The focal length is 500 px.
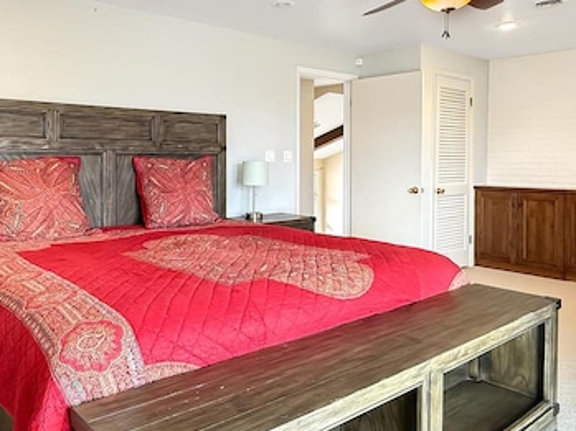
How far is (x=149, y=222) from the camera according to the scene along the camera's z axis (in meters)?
3.47

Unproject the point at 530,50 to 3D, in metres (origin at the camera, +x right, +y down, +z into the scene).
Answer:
(2.53, -1.76, 5.47)

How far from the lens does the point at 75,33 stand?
3377 millimetres

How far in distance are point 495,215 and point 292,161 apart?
8.12ft

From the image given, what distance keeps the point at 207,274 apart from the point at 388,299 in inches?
31.0

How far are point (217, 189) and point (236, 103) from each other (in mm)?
829

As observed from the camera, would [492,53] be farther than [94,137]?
Yes

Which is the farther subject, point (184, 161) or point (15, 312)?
point (184, 161)

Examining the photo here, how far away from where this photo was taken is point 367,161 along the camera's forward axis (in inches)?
216

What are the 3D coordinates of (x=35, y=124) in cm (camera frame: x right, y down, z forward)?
(-169, -61, 316)

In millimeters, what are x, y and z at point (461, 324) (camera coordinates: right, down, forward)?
(678, 425, 2107)

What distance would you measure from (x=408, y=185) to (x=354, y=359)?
3.69 metres

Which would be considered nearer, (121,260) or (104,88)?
(121,260)

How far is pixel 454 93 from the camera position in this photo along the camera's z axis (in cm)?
547

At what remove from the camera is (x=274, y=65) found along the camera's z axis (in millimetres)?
4690

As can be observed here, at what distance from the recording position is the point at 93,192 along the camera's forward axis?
3.43 m

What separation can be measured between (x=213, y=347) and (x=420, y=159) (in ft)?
12.9

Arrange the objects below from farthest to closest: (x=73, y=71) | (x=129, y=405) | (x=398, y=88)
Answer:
(x=398, y=88)
(x=73, y=71)
(x=129, y=405)

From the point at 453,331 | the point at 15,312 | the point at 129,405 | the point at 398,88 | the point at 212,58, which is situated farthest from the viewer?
the point at 398,88

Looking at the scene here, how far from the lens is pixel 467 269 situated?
228 inches

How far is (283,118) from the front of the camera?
4807 millimetres

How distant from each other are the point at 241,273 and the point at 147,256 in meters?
0.58

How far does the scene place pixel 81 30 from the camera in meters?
3.41
